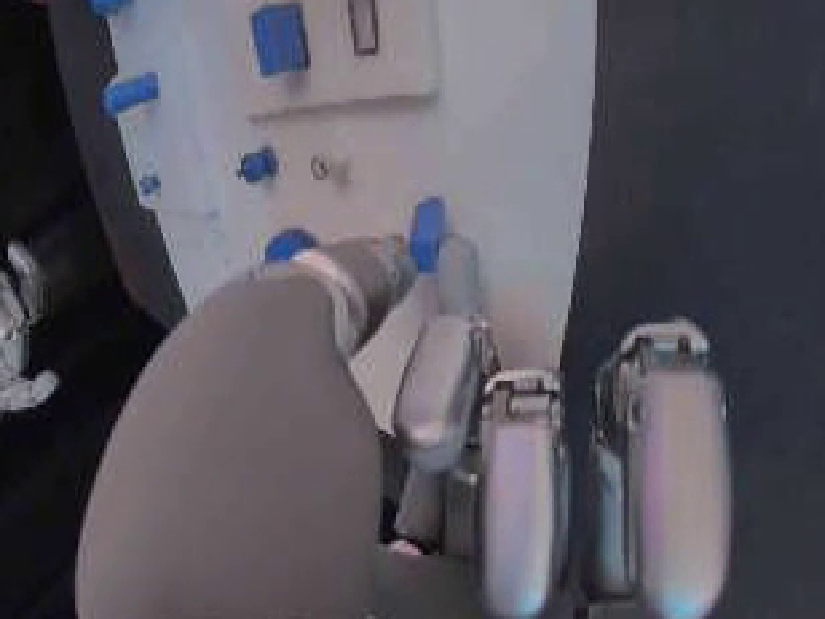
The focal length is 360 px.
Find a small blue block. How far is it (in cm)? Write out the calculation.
Location: (279, 30)
Edge pixels: (275, 7), (285, 70)
Apparent size = √((285 − 275)² + (70 − 7)²) = 64 px
Physical size ≈ 2.2 cm
Distance from the camera = focal length × physical size / apparent size = 360 × 2.2 / 64 = 12.4 cm
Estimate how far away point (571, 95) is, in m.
0.094
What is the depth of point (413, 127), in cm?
13.1
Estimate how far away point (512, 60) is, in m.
0.099
